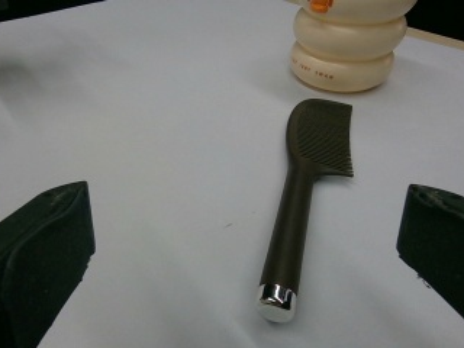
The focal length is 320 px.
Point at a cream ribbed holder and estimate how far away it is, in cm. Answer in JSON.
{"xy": [350, 36], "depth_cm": 26.7}
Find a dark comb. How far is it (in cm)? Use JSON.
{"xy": [319, 119], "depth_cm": 26.7}
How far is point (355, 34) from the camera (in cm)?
26.5
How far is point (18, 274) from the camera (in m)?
0.057
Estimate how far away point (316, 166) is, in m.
0.219
